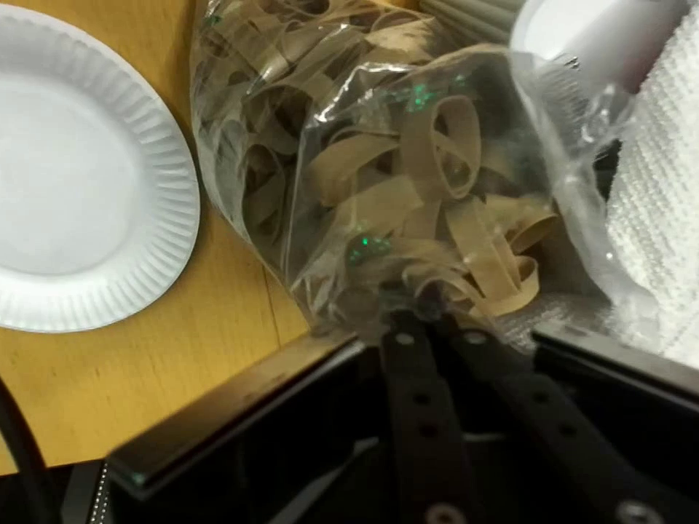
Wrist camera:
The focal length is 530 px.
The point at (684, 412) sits 10.2 cm from the camera.
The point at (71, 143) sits 32.9 cm from the camera.
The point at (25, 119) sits 31.8 cm from the camera.
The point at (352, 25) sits 21.9 cm from the camera.
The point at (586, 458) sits 8.0 cm from the camera.
